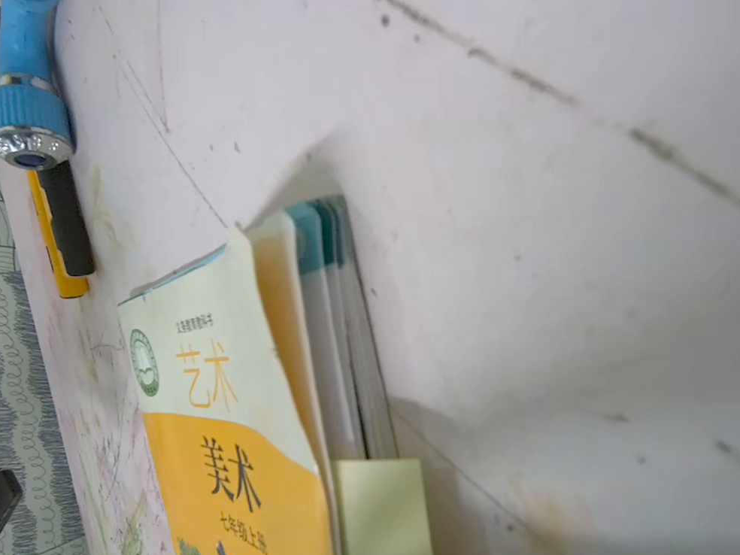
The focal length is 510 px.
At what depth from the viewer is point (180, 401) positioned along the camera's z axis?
7.84 inches

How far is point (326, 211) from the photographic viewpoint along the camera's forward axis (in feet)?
0.343

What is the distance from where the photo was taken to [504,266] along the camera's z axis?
7.8 cm

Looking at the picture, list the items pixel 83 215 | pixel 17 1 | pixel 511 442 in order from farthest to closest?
pixel 83 215 > pixel 17 1 > pixel 511 442

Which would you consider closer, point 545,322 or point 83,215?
point 545,322

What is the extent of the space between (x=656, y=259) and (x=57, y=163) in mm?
311

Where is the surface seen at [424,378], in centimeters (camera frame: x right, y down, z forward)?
(1.0, 1.8, 9.6)

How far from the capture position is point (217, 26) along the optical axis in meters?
0.137

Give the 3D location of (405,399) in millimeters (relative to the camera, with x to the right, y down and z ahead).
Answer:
(7, 23, 101)

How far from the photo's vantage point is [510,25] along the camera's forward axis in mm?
72

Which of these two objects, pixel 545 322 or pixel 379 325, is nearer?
pixel 545 322

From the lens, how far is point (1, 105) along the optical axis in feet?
0.853

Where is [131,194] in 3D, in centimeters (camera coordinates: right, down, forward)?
(-10.2, -3.2, 22.2)

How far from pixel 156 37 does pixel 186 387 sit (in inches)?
4.40

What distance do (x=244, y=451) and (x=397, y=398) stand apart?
6.9 cm

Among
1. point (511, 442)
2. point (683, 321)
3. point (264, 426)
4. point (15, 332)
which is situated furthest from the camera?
point (15, 332)

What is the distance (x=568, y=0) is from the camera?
0.216ft

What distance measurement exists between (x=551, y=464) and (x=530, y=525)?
1.3 centimetres

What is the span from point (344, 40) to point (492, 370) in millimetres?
63

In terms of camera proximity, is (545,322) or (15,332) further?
(15,332)

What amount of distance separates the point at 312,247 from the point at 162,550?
0.277 metres

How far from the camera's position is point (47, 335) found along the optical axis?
55.1cm

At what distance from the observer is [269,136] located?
0.125m
